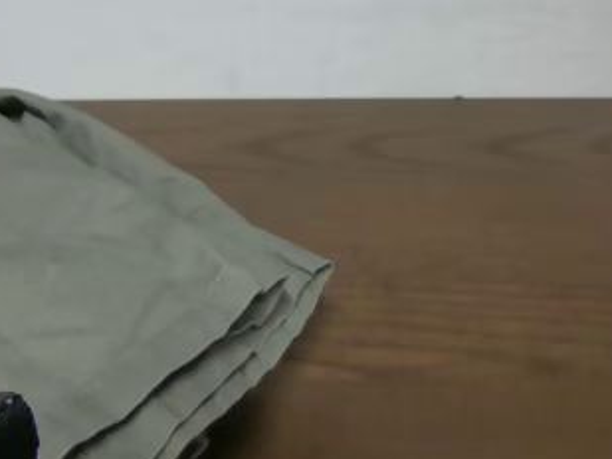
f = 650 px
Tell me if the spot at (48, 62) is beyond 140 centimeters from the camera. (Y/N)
N
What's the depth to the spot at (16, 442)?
It's 9.3 centimeters away.
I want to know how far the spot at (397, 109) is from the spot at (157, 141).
approx 21.7 centimeters
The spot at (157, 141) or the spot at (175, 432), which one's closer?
Going with the spot at (175, 432).
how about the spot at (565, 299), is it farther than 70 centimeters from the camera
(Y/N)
N
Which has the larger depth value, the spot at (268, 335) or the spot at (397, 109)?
The spot at (397, 109), I'd say.
